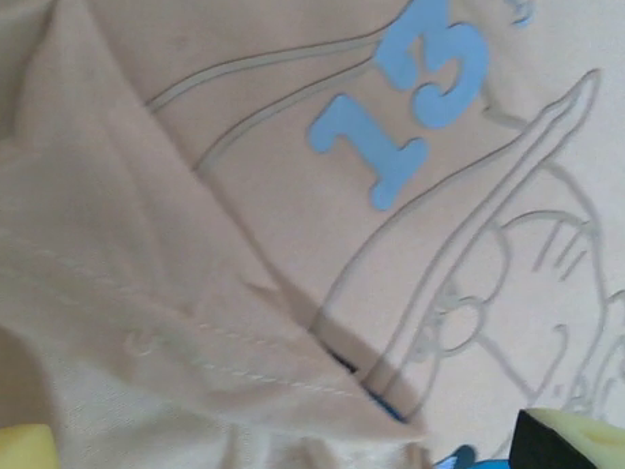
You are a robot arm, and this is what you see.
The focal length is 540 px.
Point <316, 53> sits 10.4 centimeters from the camera.
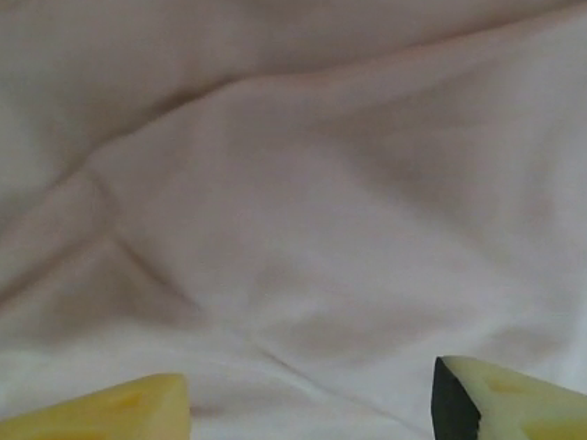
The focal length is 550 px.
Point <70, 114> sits 10.3 centimeters from the camera.
